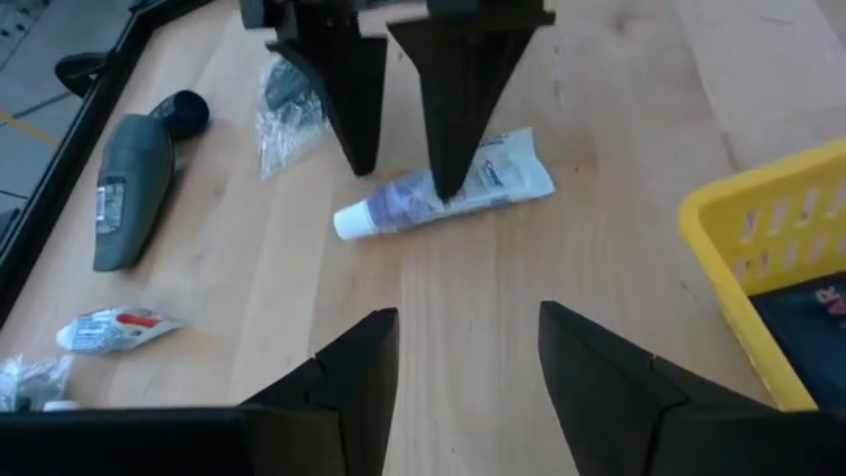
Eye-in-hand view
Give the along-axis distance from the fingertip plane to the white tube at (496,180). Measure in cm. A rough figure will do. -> Approximately 10cm.
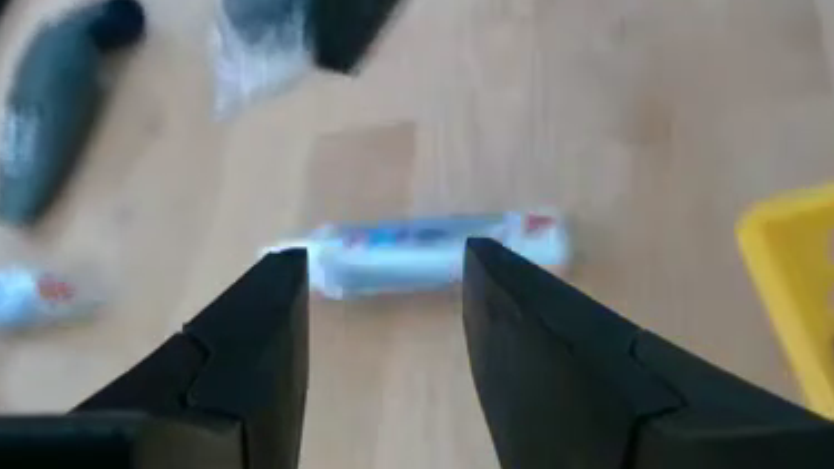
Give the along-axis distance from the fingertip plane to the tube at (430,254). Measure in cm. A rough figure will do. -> Approximately 11cm.
